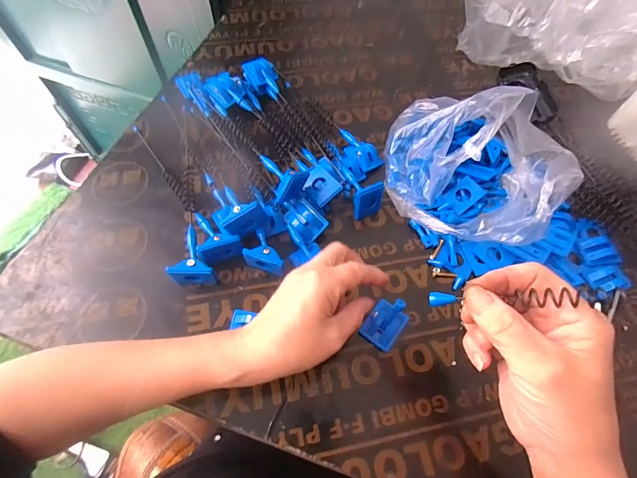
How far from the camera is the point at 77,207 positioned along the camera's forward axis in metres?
0.39

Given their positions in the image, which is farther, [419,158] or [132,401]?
[419,158]

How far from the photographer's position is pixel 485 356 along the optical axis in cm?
23.4

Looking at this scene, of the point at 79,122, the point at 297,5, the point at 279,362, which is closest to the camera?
the point at 279,362

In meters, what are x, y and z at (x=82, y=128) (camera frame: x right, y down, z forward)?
(-0.847, -0.395, 1.271)

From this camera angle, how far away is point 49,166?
4.507 feet

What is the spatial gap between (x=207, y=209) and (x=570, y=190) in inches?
15.29

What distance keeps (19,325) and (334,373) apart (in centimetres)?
30.5

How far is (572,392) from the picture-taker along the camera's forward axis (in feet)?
0.59

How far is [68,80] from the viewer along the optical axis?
112.0cm

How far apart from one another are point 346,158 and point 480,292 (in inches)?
10.26

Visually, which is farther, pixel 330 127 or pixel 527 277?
pixel 330 127

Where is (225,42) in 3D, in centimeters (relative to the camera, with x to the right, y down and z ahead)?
(-14.4, -30.7, 55.4)

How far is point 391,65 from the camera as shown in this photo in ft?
1.77

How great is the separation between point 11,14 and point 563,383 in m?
1.44

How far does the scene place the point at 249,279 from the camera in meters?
0.37

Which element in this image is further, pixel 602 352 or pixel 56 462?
pixel 56 462

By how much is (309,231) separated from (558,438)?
27.0 centimetres

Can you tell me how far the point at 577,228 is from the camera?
0.41m

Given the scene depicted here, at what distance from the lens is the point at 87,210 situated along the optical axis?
0.40m

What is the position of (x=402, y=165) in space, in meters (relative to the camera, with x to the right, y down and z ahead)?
(0.101, -0.088, 0.419)

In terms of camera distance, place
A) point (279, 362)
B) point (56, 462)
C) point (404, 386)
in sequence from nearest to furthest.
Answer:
1. point (279, 362)
2. point (404, 386)
3. point (56, 462)

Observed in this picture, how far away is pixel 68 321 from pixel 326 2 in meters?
0.61
